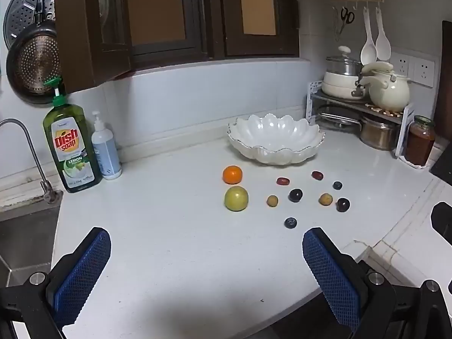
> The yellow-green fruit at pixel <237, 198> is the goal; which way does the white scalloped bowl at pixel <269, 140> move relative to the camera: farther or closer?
Closer.
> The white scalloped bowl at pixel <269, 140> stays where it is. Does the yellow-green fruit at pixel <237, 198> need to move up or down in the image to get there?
Up.
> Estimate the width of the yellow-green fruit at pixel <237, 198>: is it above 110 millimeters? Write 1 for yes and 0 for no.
0
